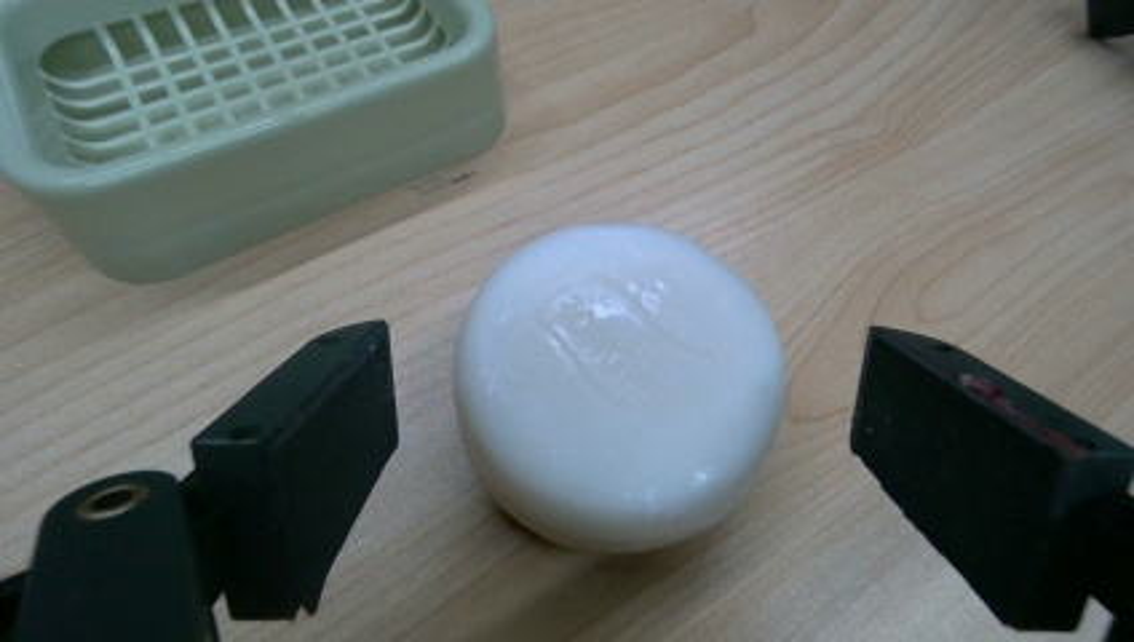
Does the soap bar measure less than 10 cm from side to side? yes
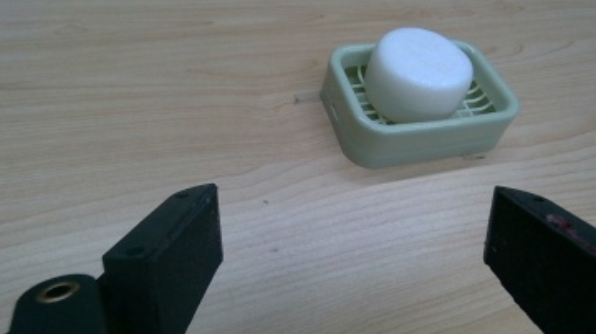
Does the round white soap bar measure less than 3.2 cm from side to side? no
